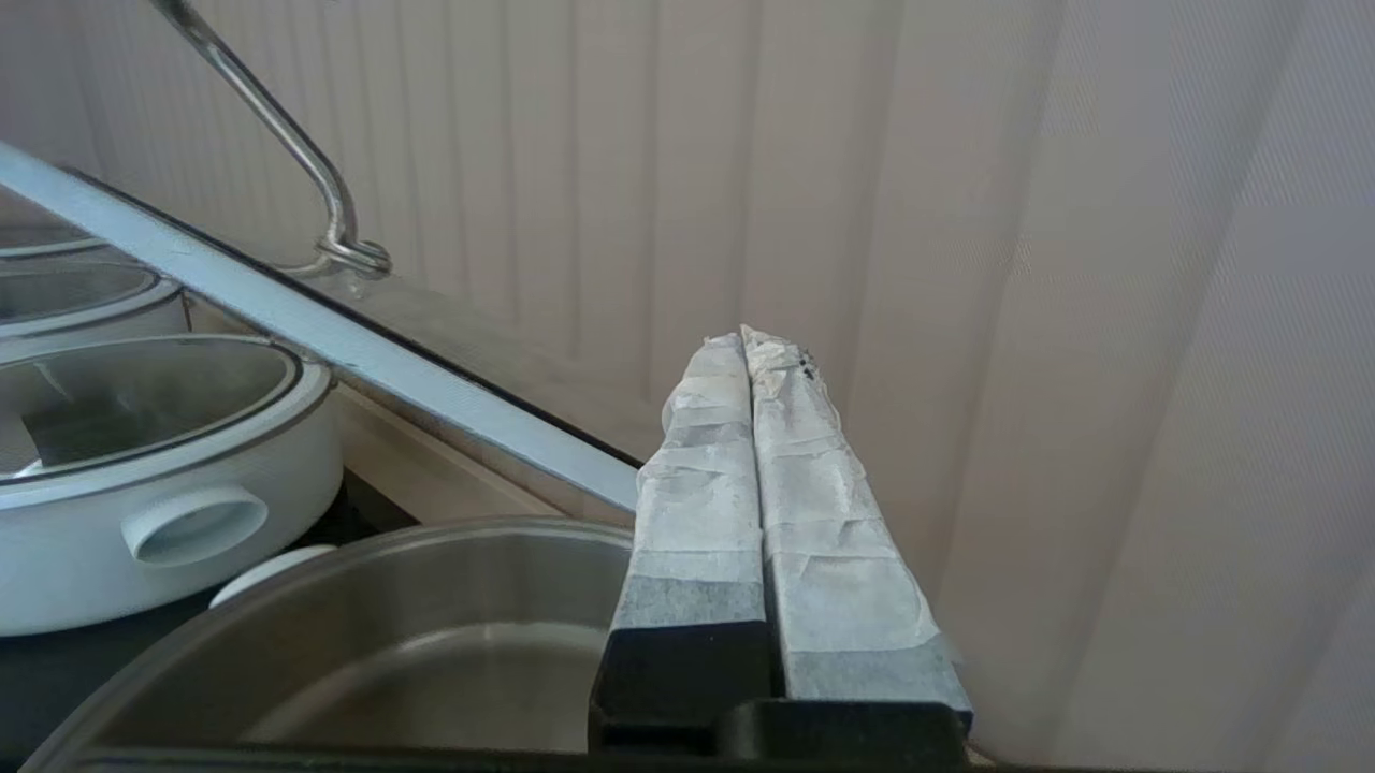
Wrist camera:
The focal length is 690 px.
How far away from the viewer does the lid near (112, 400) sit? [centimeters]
64.8 centimeters

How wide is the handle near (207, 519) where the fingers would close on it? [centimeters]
4.7 centimeters

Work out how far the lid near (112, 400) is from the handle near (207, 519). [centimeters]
28.7 centimeters

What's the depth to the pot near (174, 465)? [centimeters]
46.1 centimeters

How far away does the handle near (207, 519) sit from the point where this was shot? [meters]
0.474 meters

